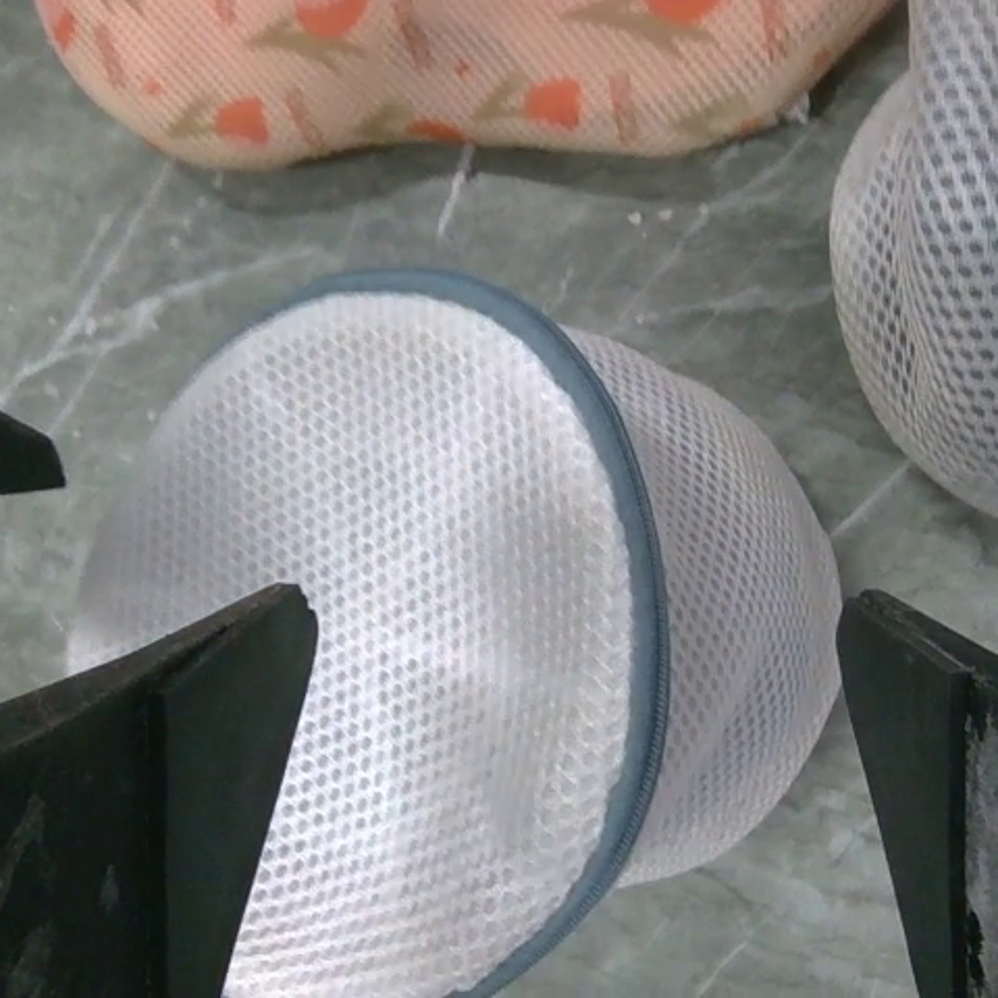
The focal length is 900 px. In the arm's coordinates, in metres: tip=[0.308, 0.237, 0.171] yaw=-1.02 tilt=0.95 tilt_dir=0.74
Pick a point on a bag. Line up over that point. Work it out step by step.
Bag: at (396, 603)
Spot straight below the gripper: (593, 603)
Offset right in the image ≈ -0.050 m
Offset up in the image ≈ -0.002 m
Image right, in the arm's axes = (cos(yaw), sin(yaw)) = (cos(-1.02), sin(-1.02)) = (0.523, -0.852)
Image up, in the arm's axes = (-sin(yaw), cos(yaw)) = (0.852, 0.523)
Move = offset right × image right + offset up × image up = -0.050 × (0.523, -0.852) + (-0.002) × (0.852, 0.523) = (-0.028, 0.042) m
Target = tip + move = (0.308, 0.237) + (-0.028, 0.042) = (0.280, 0.279) m
Length of the move = √((-0.028)² + 0.042²) = 0.050 m
Lined up before the move (within 0.02 m)? 0.050 ≥ 0.02, so no
